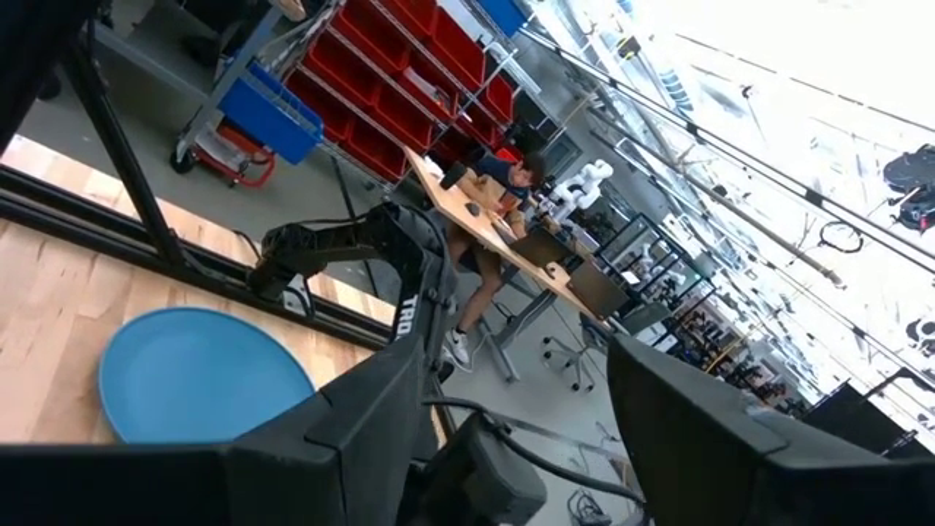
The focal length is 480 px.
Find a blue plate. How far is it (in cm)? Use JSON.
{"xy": [199, 379], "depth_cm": 56.5}
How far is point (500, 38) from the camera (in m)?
3.730
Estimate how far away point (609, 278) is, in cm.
312.1
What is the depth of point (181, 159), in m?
2.267
